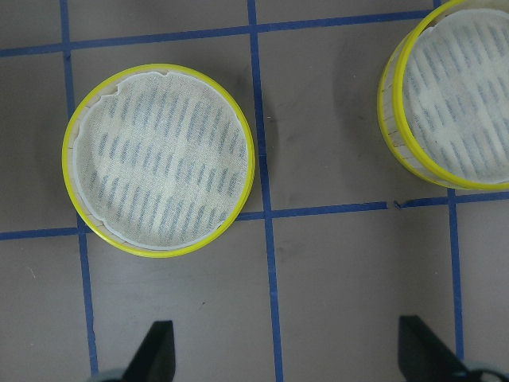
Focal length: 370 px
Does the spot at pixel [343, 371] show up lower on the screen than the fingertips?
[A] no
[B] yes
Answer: [B] yes
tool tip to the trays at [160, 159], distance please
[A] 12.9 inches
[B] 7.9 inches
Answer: [A] 12.9 inches
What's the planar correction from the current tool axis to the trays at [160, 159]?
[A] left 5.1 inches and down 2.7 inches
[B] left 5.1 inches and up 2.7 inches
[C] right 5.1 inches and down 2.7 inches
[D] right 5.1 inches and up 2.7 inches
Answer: [B] left 5.1 inches and up 2.7 inches
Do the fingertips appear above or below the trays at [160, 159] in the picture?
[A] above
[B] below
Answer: [B] below
